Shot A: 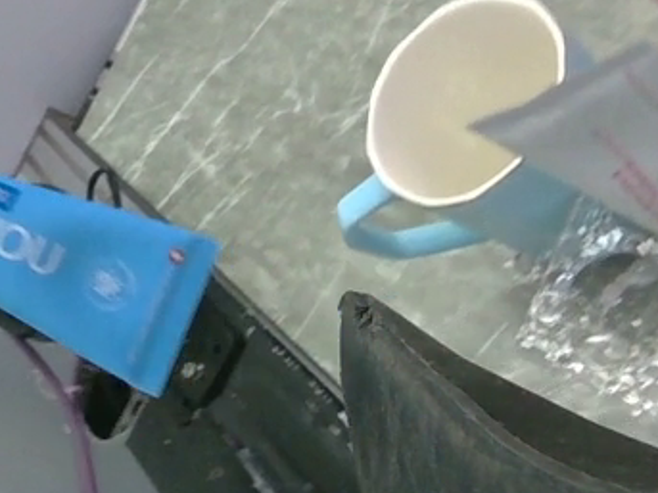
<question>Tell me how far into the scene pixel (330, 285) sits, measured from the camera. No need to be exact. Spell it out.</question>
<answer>Nineteen inches.</answer>
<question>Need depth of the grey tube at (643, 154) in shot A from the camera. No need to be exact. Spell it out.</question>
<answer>Ten inches.</answer>
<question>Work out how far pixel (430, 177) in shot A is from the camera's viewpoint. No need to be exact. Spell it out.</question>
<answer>Thirteen inches.</answer>
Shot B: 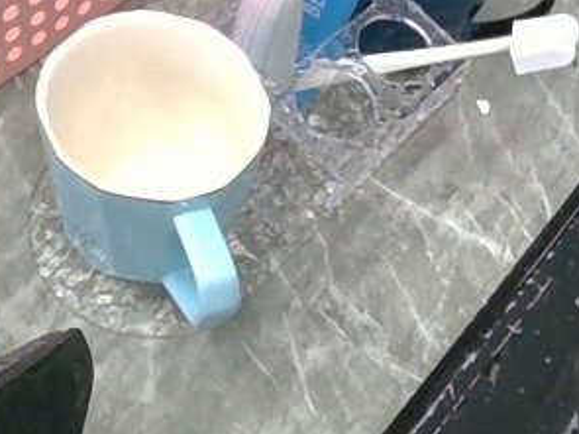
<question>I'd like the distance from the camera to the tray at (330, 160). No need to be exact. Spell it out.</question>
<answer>Fifteen inches.</answer>
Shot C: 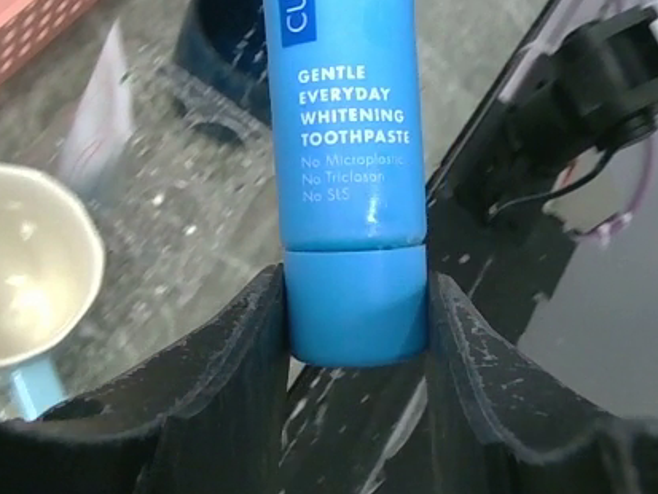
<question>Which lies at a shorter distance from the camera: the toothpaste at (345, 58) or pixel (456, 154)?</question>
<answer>The toothpaste at (345, 58).</answer>
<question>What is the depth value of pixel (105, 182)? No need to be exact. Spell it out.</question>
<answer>Twelve inches.</answer>
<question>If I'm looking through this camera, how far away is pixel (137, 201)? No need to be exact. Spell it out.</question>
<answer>Seventeen inches.</answer>
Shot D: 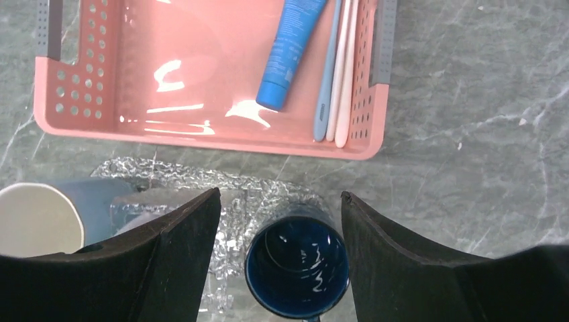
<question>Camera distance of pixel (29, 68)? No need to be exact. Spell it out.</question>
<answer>Thirteen inches.</answer>
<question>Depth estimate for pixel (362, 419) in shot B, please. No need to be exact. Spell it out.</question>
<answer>Sixteen inches.</answer>
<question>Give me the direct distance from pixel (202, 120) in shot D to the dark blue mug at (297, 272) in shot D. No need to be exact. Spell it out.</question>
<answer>Eight inches.</answer>
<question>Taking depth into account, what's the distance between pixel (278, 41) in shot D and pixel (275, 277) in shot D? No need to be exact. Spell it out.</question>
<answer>Nine inches.</answer>
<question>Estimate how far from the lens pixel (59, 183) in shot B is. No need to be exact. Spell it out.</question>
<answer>Thirteen inches.</answer>
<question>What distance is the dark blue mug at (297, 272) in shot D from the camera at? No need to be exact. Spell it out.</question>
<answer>Twelve inches.</answer>
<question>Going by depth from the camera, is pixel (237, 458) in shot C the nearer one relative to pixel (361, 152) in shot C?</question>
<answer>Yes.</answer>
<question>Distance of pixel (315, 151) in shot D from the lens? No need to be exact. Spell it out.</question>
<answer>Ten inches.</answer>
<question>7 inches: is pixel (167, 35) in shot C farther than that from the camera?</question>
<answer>Yes.</answer>
